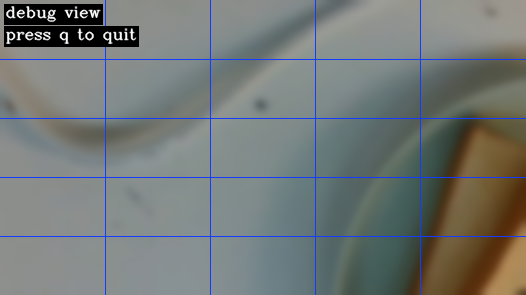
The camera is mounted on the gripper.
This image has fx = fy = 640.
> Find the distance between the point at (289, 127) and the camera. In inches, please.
Close to 10.2 inches.
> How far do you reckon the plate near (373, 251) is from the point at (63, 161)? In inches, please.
Roughly 5.0 inches.
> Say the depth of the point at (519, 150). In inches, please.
The point at (519, 150) sits about 9.5 inches away.
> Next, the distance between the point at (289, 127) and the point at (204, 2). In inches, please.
roughly 2.4 inches
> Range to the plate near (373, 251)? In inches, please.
Around 10.1 inches.
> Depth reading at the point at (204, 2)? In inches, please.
Close to 10.3 inches.
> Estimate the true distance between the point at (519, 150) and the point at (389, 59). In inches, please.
Around 2.5 inches, point to point.
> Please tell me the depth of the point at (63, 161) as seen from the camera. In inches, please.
It's about 10.1 inches away.
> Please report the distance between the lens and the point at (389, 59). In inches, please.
The point at (389, 59) sits about 10.3 inches away.
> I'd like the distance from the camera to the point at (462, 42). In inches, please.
The depth is 10.4 inches.
